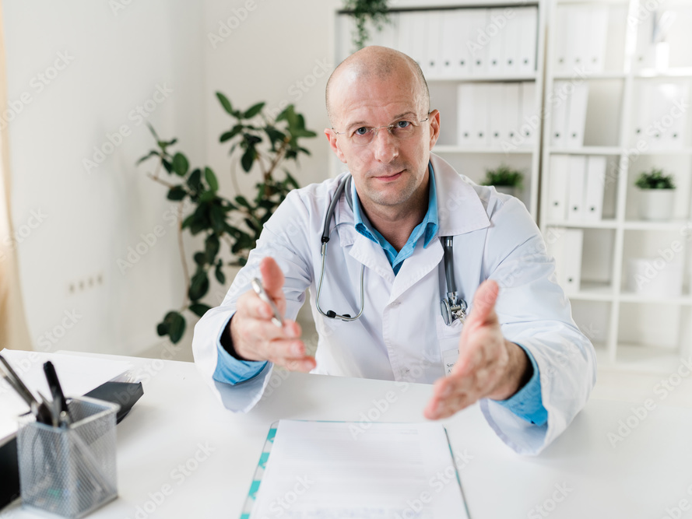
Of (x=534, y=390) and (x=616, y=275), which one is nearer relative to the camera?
(x=534, y=390)

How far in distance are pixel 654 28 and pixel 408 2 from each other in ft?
3.86

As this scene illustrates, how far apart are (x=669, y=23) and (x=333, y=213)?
2330 mm

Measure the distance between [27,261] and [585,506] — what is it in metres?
2.22

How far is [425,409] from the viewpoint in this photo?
2.27 feet

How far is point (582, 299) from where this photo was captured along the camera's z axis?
3.13 metres

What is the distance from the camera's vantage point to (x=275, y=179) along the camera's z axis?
3.54m

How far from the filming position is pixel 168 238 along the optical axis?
330 centimetres

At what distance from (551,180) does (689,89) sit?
0.80 m

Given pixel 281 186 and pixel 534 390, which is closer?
pixel 534 390

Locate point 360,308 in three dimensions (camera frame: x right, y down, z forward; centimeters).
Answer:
(4, 12, 139)

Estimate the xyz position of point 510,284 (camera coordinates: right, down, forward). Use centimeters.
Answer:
(34, 5, 121)

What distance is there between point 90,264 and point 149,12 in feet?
4.52

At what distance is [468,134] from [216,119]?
1.58 m

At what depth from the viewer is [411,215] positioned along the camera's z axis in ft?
4.67

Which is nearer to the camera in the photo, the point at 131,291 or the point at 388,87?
the point at 388,87

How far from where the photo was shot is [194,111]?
345cm

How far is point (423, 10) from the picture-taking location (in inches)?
114

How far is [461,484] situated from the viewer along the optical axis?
0.79 metres

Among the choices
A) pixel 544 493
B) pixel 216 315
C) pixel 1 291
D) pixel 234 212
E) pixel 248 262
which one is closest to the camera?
pixel 544 493

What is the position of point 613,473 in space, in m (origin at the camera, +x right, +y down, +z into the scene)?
(0.38, 0.30, 0.83)

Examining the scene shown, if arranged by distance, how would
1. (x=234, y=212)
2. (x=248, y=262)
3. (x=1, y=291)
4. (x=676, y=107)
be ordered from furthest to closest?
(x=234, y=212) > (x=676, y=107) > (x=1, y=291) > (x=248, y=262)

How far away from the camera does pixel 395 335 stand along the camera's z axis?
136 cm
